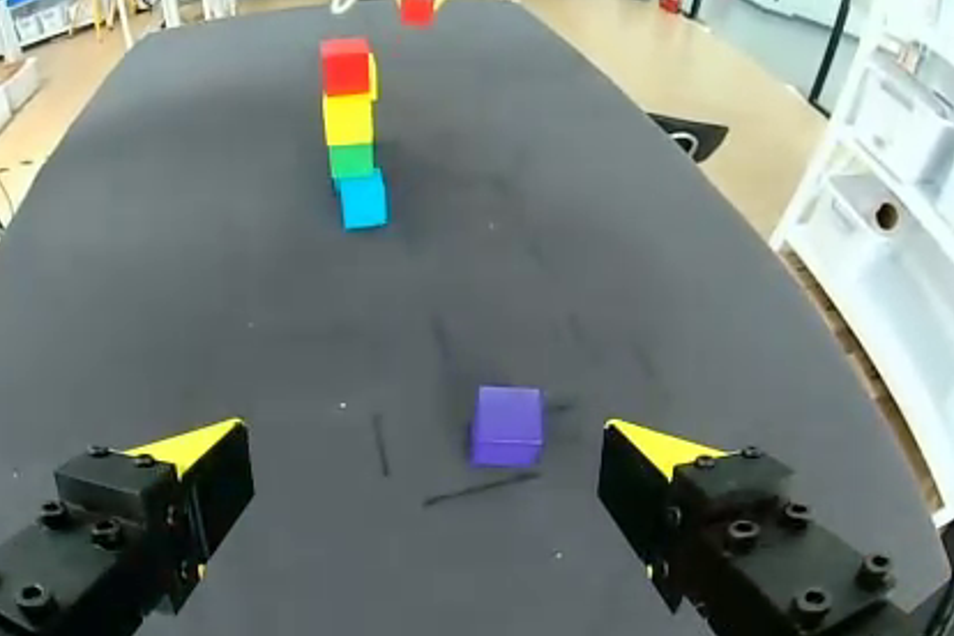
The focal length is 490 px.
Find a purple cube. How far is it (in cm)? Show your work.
Position in the image: (510, 425)
Edge pixels: (470, 424), (544, 431)
Size in the image = √((544 − 470)² + (431 − 424)²) = 74 px
Real size ≈ 3.3 cm
Depth = focal length × real size ÷ size in the image = 490 × 3.3 ÷ 74 = 21.9 cm
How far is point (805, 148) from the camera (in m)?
2.033
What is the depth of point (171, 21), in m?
2.521
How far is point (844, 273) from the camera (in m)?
1.144
